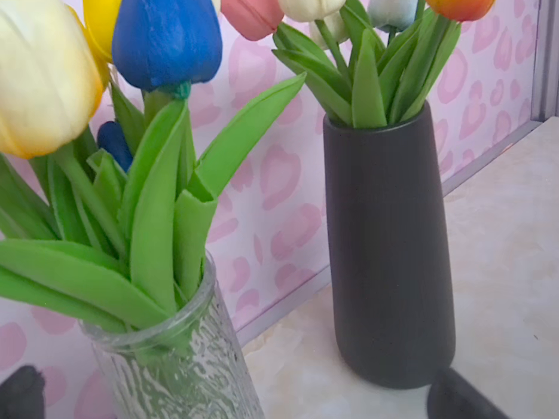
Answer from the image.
Prompt: True or false: the black vase at (395,333) is not larger than the yellow-cream tulip at (8,42) in real life?
Response: False

Prompt: Pulled directly away from the camera, would the black vase at (395,333) lead the way ahead of the yellow-cream tulip at (8,42)?
Response: Yes

Prompt: Suppose the blue tulip at (168,31) stays put and the yellow-cream tulip at (8,42) is blown away from it. Would the yellow-cream tulip at (8,42) drift to the right in the photo?
Response: No

Prompt: If a depth map placed the black vase at (395,333) at the distance where the yellow-cream tulip at (8,42) really is, would the mapped distance for the black vase at (395,333) be too high or too low?
Response: Too low

Prompt: Which of the black vase at (395,333) or the blue tulip at (168,31) would throw a shadow covering more area if both stood equally far from a single light?
Response: The black vase

Prompt: From the camera's view, to catch the blue tulip at (168,31) before it topples sideways into the yellow-cream tulip at (8,42), put the support on its left or right side?
Response: Left

